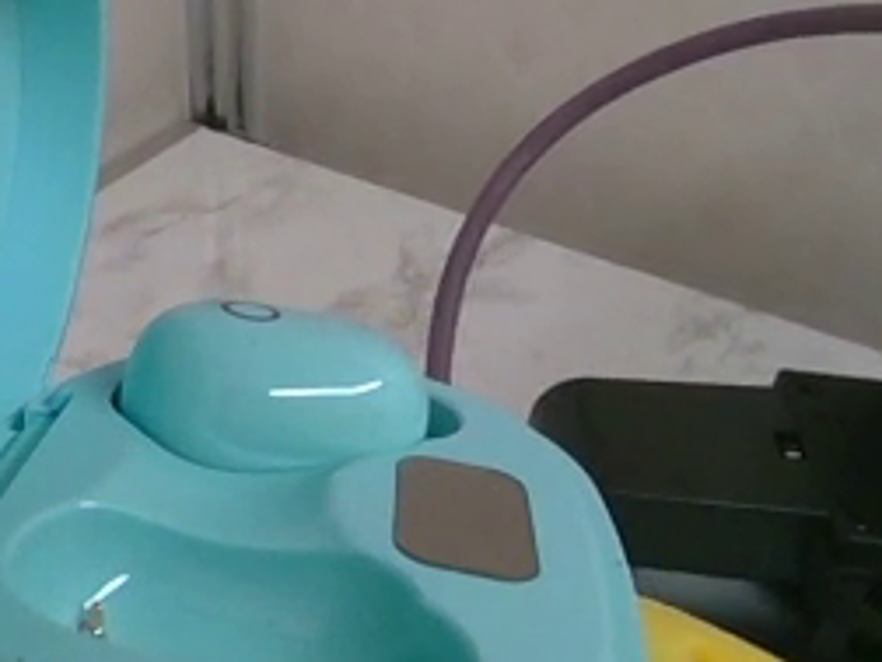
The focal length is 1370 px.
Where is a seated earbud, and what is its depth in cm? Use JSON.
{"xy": [257, 390], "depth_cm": 9.4}
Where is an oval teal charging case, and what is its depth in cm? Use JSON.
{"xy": [274, 639], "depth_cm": 8.0}
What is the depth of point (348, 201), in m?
0.818
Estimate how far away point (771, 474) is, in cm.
25.3
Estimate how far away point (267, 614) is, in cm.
8.1
